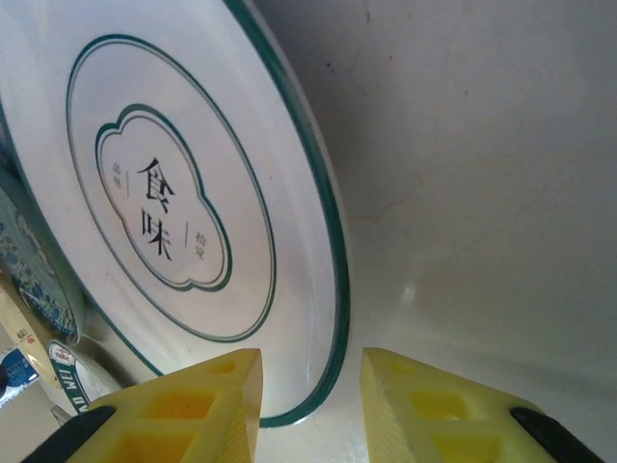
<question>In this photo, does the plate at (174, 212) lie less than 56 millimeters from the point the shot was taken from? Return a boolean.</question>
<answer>false</answer>
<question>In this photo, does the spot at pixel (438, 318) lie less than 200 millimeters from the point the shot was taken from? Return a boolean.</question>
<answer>true</answer>
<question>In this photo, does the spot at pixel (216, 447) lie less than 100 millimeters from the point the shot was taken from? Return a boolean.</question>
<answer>true</answer>
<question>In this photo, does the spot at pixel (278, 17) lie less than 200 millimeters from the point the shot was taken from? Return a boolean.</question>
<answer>true</answer>
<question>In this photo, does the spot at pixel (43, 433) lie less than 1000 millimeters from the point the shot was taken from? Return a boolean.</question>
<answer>true</answer>
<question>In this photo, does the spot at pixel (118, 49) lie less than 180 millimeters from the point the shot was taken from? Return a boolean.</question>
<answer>true</answer>
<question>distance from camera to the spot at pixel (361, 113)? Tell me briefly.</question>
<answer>83 millimeters from the camera.</answer>
